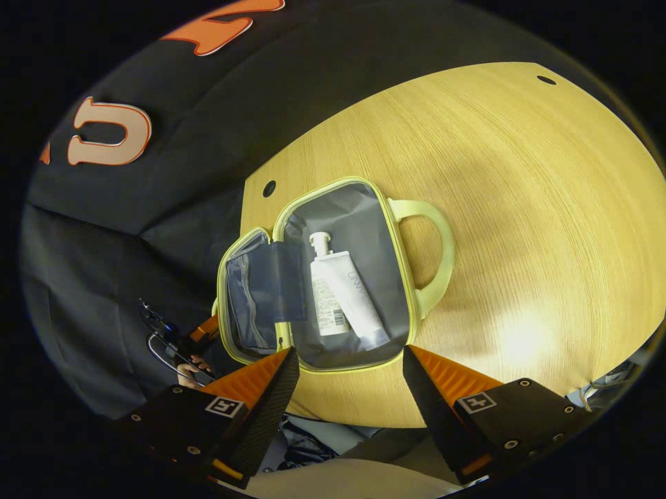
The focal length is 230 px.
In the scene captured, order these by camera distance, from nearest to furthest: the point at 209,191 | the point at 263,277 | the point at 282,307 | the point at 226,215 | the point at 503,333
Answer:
the point at 503,333
the point at 282,307
the point at 263,277
the point at 209,191
the point at 226,215

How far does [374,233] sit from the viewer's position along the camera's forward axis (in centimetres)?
32.2

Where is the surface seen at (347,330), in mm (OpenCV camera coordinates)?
(19, 128, 291)

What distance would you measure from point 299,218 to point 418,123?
12.75 inches

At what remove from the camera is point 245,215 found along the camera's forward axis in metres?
0.625

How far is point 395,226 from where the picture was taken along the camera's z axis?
0.865ft

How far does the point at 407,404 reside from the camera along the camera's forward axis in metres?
0.242

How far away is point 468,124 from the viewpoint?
0.937ft

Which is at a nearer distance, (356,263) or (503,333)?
(503,333)

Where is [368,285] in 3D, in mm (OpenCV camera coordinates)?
(52, 59, 314)

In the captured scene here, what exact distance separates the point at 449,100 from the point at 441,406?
0.535m

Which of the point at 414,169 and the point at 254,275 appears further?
the point at 254,275

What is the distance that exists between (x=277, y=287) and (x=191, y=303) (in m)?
0.755

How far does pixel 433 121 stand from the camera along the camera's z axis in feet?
1.083

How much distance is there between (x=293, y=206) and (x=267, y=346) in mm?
307

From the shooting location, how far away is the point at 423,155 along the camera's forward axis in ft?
1.098

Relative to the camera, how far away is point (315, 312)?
0.337 m
